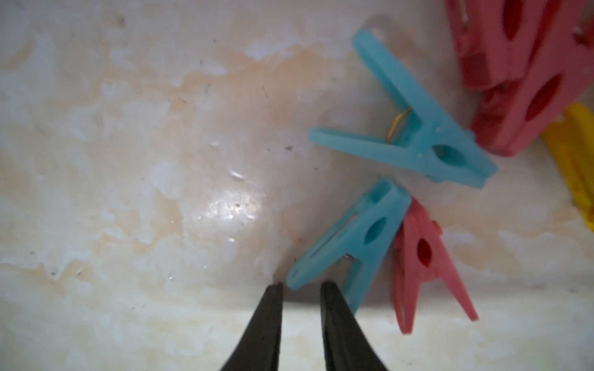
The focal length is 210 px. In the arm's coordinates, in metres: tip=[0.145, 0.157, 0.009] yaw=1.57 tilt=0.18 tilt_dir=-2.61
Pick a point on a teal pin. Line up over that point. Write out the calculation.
Teal pin: pixel (363, 237)
Where the gripper would land: (309, 296)
Gap right in the picture ~ 0.019 m
Gap up in the picture ~ 0.037 m
Picture right, in the arm's axes = (cos(yaw), sin(yaw)) = (cos(1.57), sin(1.57)) = (0.001, 1.000)
Picture up, in the arm's axes = (-sin(yaw), cos(yaw)) = (-1.000, 0.001)
Move = gap right * picture right + gap up * picture up = 0.019 * (0.001, 1.000) + 0.037 * (-1.000, 0.001) = (-0.037, 0.019) m
New position = tip + move = (0.145, 0.157) + (-0.037, 0.019) = (0.108, 0.176) m
Distance to move = sqrt((-0.037)**2 + 0.019**2) = 0.042 m
Already lined up (within 0.02 m)? 0.042 >= 0.02, so no
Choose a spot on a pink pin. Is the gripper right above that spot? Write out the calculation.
Pink pin: pixel (420, 257)
Where the gripper would land: (309, 296)
Gap right in the picture ~ 0.041 m
Gap up in the picture ~ 0.029 m
Picture right, in the arm's axes = (cos(yaw), sin(yaw)) = (cos(1.57), sin(1.57)) = (0.001, 1.000)
Picture up, in the arm's axes = (-sin(yaw), cos(yaw)) = (-1.000, 0.001)
Move = gap right * picture right + gap up * picture up = 0.041 * (0.001, 1.000) + 0.029 * (-1.000, 0.001) = (-0.029, 0.041) m
New position = tip + move = (0.145, 0.157) + (-0.029, 0.041) = (0.116, 0.198) m
Distance to move = sqrt((-0.029)**2 + 0.041**2) = 0.050 m
Lined up (within 0.02 m)? 0.050 >= 0.02, so no
